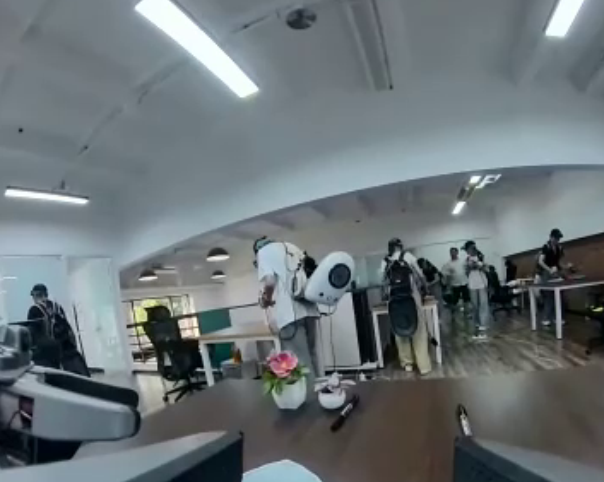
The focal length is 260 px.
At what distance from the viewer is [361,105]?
9.783 feet

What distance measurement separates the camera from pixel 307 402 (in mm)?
559

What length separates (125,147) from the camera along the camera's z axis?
3720mm

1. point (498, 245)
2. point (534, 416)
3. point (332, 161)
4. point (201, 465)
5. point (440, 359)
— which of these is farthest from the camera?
point (498, 245)

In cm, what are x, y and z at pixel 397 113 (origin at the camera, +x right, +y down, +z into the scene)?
(101.7, -148.3, 279.6)

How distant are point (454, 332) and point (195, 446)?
452.8cm

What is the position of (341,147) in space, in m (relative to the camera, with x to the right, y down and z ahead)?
(0.428, -1.086, 3.015)

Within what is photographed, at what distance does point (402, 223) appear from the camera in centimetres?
515.3

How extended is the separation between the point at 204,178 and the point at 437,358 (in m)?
3.886

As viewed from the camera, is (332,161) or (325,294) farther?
(332,161)

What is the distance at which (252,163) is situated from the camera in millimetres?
3491

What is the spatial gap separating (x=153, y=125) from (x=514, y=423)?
4.426 metres

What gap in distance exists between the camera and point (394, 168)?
2.727 meters

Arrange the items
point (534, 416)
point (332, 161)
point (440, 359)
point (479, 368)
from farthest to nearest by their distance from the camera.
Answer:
point (332, 161)
point (440, 359)
point (479, 368)
point (534, 416)

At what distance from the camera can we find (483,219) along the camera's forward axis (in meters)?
4.510

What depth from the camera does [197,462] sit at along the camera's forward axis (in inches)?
2.18

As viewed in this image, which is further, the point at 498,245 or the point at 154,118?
the point at 498,245

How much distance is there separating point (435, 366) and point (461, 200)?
356.0 centimetres

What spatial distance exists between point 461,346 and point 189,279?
5.128 metres

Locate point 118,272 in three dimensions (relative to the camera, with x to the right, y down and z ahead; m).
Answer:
(-3.481, 0.422, 4.531)

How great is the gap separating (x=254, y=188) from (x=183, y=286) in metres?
3.028

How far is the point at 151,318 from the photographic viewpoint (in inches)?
104.16

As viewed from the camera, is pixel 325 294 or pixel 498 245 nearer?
pixel 325 294
